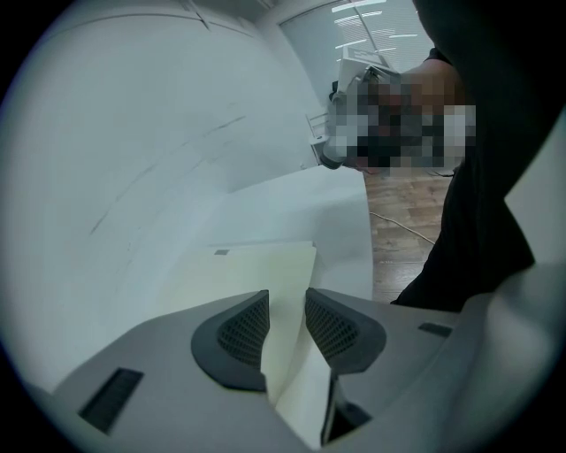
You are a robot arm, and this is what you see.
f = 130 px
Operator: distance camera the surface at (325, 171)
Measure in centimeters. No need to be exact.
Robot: 37
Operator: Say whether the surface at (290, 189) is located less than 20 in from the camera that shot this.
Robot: yep
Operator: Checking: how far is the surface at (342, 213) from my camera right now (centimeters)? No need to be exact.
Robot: 24
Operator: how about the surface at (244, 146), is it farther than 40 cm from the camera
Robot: yep
